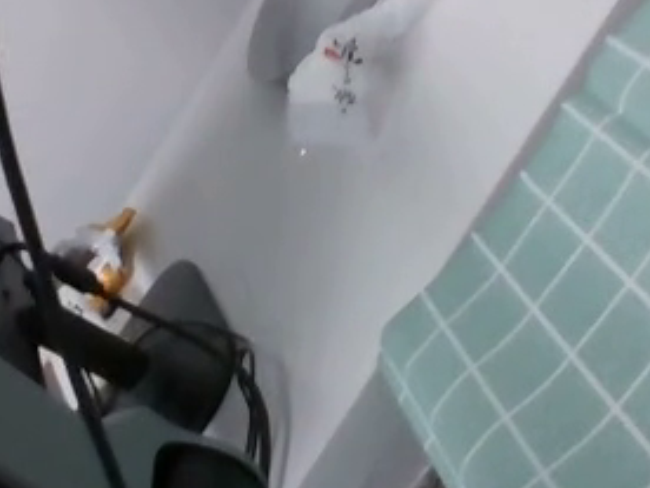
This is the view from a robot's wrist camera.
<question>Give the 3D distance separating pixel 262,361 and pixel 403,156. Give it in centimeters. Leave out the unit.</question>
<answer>15.3</answer>
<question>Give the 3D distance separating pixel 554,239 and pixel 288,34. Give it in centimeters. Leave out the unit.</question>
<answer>48.1</answer>
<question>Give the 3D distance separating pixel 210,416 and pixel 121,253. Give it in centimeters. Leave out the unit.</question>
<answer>31.7</answer>
